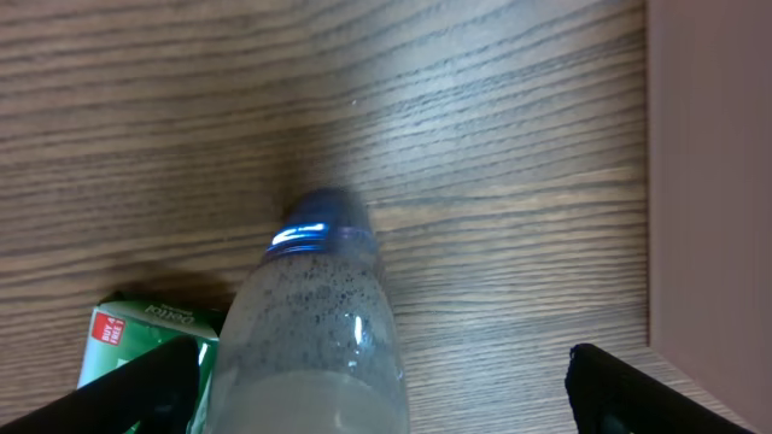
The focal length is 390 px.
Question: how far left or right do the fingers have to go to be in line with the bottle
Use cm. Count left as positive.
Answer: 1.6

Question: From where this photo was taken, how far away is the bottle? Use cm.
Answer: 8.5

